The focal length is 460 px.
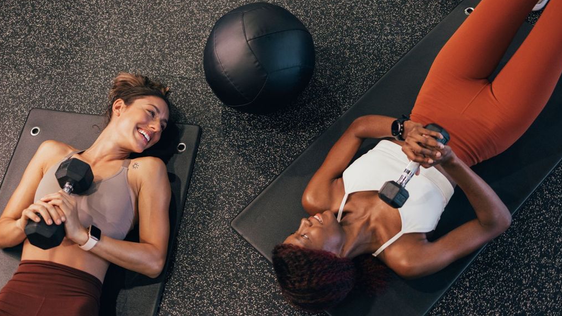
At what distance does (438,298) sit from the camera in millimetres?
1627

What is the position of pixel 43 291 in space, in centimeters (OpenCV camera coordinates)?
(-80, 45, 152)

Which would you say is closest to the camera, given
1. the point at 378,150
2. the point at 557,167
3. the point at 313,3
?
the point at 378,150

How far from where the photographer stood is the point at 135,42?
90.8 inches

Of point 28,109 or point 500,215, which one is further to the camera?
point 28,109

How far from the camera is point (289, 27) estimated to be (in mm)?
1737

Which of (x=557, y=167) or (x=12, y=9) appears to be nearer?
(x=557, y=167)

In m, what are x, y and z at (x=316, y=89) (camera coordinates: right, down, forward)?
(0.16, -0.32, 2.14)

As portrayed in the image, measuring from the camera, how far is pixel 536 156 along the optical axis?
1.83 metres

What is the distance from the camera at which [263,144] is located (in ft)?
6.73

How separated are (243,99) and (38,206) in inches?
31.9

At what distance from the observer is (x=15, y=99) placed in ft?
7.23

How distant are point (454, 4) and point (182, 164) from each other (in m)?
1.52

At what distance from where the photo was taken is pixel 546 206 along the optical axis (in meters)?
1.89

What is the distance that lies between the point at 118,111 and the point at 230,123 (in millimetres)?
506

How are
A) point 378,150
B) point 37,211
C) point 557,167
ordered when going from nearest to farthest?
point 37,211
point 378,150
point 557,167

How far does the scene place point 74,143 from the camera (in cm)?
197

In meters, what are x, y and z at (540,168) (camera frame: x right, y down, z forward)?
(1.00, 0.04, 1.81)

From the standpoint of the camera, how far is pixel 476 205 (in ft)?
4.88

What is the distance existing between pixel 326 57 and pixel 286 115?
0.36 m

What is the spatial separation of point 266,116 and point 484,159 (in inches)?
36.8

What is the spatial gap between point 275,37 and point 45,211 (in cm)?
98

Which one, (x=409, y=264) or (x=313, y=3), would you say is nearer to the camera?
(x=409, y=264)
